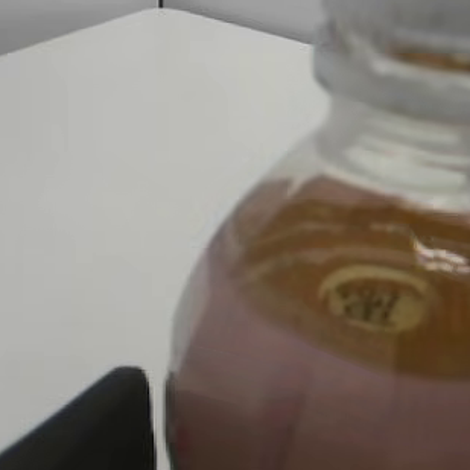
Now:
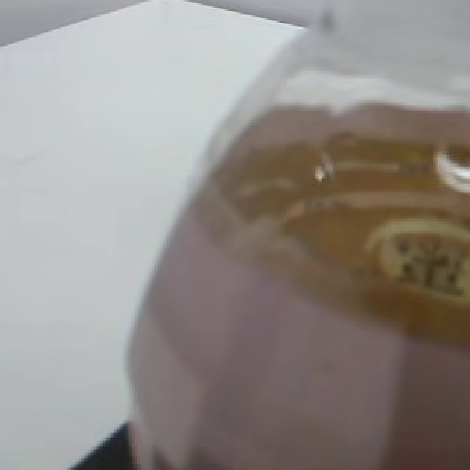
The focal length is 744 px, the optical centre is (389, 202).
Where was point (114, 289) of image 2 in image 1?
[114, 291]
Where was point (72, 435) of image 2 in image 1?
hidden
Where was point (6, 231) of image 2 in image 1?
[15, 236]
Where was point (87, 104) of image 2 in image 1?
[88, 114]
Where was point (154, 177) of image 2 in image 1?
[151, 185]
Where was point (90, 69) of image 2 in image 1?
[91, 79]
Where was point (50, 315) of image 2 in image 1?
[57, 314]
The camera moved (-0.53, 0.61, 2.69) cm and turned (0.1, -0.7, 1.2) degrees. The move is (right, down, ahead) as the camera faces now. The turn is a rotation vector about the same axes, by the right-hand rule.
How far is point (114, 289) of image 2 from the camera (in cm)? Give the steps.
In image 1: (114, 291)
Lens distortion: small
Corrected for the turn = (114, 291) rotated by (-0.1, 0.7, -1.2) degrees = (126, 298)
Disparity in x = 126 - 114 = 12 px
Pixels from centre = 126 - 389 = -263 px
Depth = (focal length × move right - pixels from centre × move ahead) / disparity = (744 × (-0.53) - (-263) × 2.69) / 12 = (-394.32 - (-707.47)) / 12 = 313.15 / 12 = 26.1 cm
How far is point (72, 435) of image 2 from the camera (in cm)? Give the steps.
In image 1: hidden, so can't triangulate
Estimated depth ≈ 19.9 cm
